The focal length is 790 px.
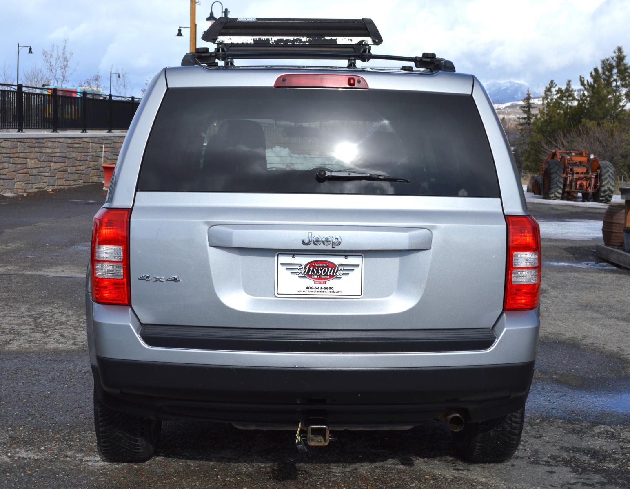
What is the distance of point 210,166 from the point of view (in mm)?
3240

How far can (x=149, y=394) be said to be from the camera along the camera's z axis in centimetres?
317

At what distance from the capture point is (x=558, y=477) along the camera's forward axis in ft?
12.4

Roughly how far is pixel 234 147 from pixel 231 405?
1062 mm

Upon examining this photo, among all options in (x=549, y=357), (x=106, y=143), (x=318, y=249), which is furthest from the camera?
(x=106, y=143)

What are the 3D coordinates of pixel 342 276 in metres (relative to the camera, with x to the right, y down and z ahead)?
(0.11, 0.13, 3.11)

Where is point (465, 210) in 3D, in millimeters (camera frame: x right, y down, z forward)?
(613, -140, 3203)

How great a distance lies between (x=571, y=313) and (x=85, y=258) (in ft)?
20.2

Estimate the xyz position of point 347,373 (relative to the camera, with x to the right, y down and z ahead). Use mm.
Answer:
(129, 504, 3082)

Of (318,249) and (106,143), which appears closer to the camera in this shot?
(318,249)

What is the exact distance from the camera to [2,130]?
63.0 feet

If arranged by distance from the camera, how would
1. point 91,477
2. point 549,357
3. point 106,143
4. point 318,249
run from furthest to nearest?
point 106,143, point 549,357, point 91,477, point 318,249

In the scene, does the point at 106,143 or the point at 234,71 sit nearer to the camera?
the point at 234,71

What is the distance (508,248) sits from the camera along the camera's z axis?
3188mm

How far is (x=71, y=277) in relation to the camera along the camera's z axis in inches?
352

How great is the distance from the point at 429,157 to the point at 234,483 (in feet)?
5.67

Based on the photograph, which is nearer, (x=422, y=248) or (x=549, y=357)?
(x=422, y=248)

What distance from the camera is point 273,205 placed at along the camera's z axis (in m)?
3.14

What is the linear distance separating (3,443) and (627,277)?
27.0 feet

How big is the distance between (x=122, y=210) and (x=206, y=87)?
24.5 inches

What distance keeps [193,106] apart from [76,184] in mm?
20278

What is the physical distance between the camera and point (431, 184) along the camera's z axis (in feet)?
10.7

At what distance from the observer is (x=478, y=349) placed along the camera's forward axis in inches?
124
